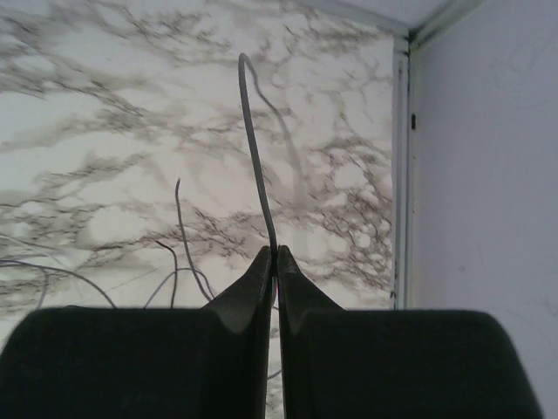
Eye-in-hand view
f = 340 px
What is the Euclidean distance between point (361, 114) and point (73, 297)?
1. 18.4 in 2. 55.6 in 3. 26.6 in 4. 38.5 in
1
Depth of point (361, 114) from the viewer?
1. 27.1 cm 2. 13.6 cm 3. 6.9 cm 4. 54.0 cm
4
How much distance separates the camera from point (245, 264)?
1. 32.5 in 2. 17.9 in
2
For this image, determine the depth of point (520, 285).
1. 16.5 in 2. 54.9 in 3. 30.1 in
1
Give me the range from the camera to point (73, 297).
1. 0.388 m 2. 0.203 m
1
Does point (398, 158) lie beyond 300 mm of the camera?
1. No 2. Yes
2
